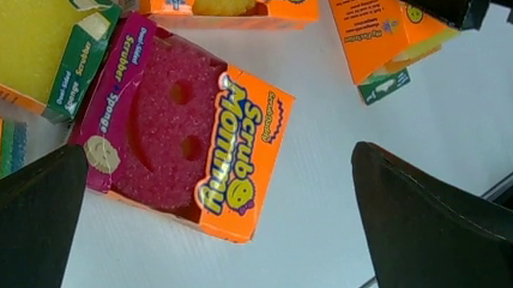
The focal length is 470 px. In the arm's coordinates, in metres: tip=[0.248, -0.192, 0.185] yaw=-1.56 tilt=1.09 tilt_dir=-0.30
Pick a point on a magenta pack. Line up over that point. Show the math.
Magenta pack: at (174, 124)
Spot straight below the gripper: (106, 157)
Error right in the image ~ 0.041 m
Error up in the image ~ 0.021 m
Image right, in the arm's axes = (cos(yaw), sin(yaw)) = (cos(-1.56), sin(-1.56)) = (0.011, -1.000)
Image up, in the arm's axes = (-sin(yaw), cos(yaw)) = (1.000, 0.011)
Move = error right * image right + error up * image up = 0.041 * (0.011, -1.000) + 0.021 * (1.000, 0.011) = (0.021, -0.041) m
Target = tip + move = (0.248, -0.192) + (0.021, -0.041) = (0.269, -0.233) m
Length of the move = sqrt(0.021**2 + (-0.041)**2) = 0.046 m
Lined up before the move (within 0.02 m)? 0.046 >= 0.02, so no
